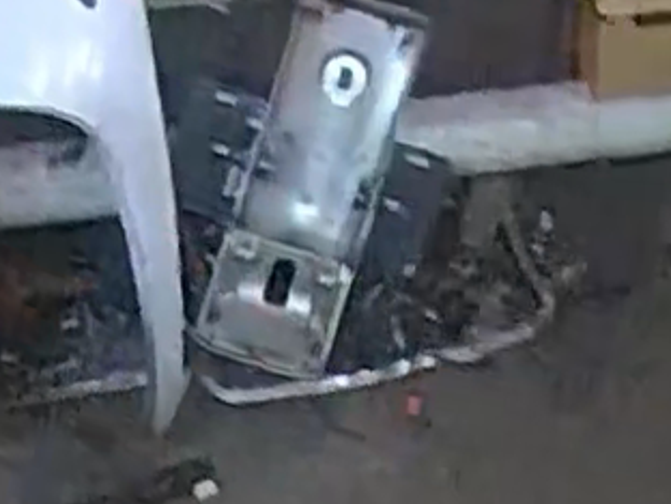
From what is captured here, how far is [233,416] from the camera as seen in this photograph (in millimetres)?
1431

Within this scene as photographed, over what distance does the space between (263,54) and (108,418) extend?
0.403 m

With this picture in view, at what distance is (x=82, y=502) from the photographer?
1434 millimetres

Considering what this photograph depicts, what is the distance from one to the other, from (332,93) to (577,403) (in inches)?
15.75

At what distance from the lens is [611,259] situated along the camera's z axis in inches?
58.73

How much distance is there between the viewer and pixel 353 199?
1443 mm

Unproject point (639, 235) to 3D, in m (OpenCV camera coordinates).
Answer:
(0.321, -0.017, 1.498)

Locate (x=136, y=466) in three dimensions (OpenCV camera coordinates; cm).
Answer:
(-20.3, 21.8, 143.4)

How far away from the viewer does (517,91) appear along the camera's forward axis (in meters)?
1.487

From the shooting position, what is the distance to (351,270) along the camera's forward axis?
1.456 meters

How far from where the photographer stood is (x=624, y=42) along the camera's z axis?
4.776 feet

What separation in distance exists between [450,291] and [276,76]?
283 mm

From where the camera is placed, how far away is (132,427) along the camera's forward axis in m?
1.438

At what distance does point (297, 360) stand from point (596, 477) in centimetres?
32.4

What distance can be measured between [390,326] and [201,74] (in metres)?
0.322

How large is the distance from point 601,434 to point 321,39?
1.590ft

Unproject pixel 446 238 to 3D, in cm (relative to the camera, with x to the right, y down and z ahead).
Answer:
(11.5, -1.4, 147.8)

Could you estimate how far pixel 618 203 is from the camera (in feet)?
4.938
